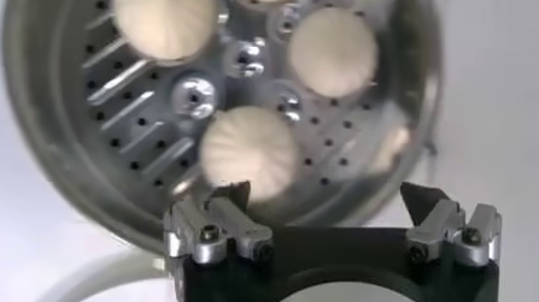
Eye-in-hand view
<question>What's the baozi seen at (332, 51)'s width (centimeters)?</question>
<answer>7.1</answer>
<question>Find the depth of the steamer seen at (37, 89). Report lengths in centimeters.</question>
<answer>24.8</answer>
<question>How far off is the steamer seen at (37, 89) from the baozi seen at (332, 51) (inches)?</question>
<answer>8.1</answer>
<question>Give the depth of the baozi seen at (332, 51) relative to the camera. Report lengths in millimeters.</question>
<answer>324</answer>
